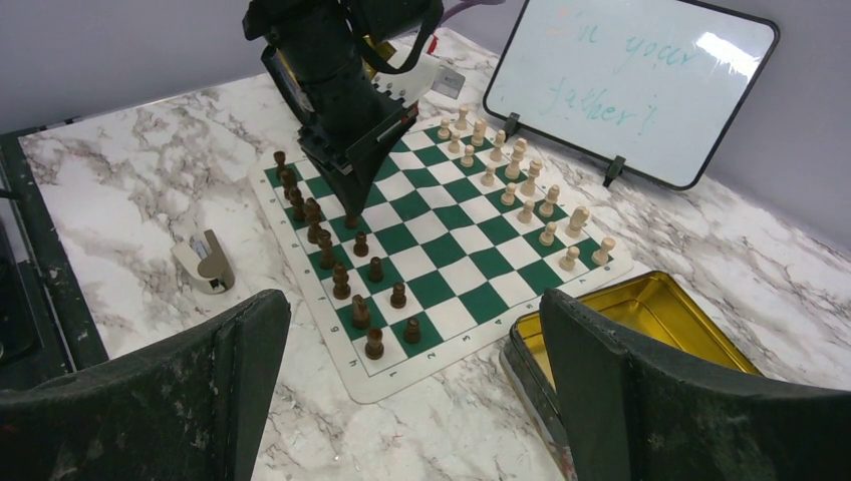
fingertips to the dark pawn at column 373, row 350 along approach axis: 87 mm.
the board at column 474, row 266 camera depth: 454 mm.
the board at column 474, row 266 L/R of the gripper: Right.
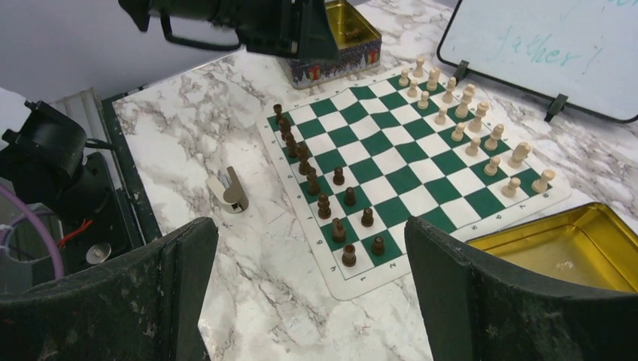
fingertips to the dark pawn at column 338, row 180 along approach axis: 204 mm.
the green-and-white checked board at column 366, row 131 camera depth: 499 mm.
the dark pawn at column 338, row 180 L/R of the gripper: Right.
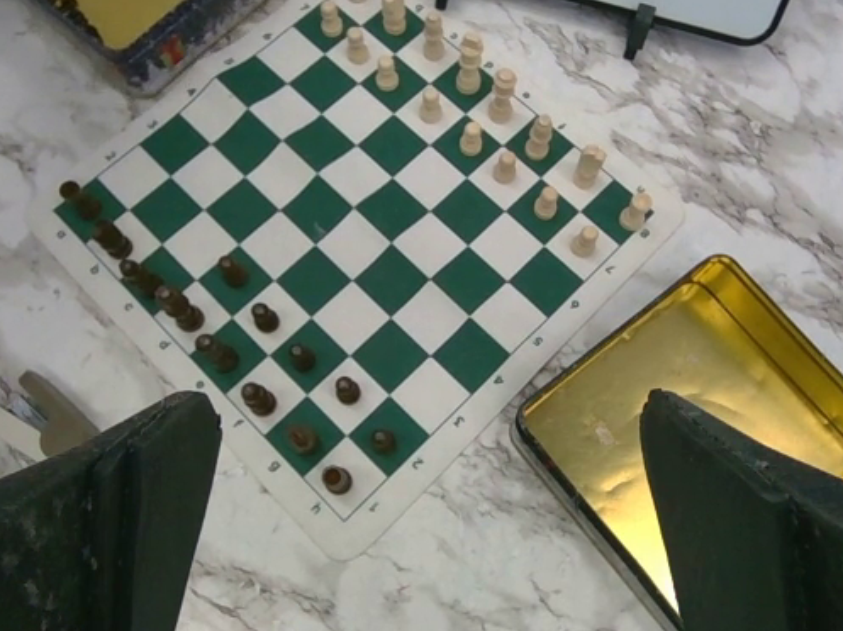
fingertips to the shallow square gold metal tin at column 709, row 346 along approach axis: 215 mm.
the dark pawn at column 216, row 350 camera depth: 445 mm.
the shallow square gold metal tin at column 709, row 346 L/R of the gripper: Right.
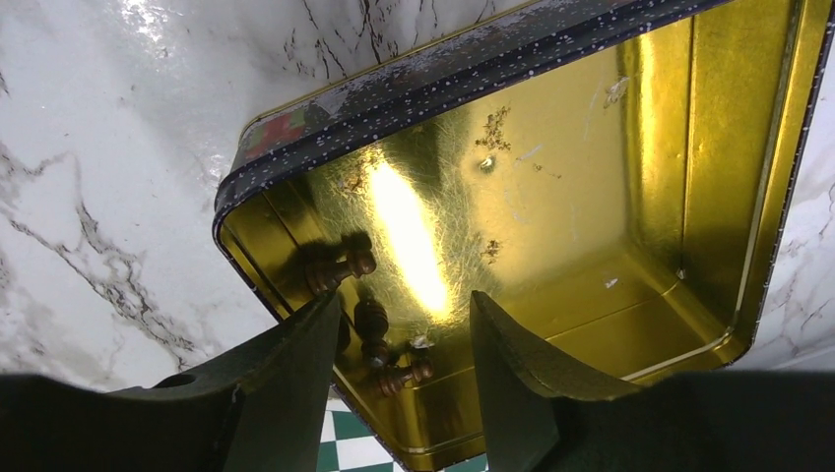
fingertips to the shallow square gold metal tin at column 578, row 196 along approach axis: 54 mm.
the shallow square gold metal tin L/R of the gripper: Right.
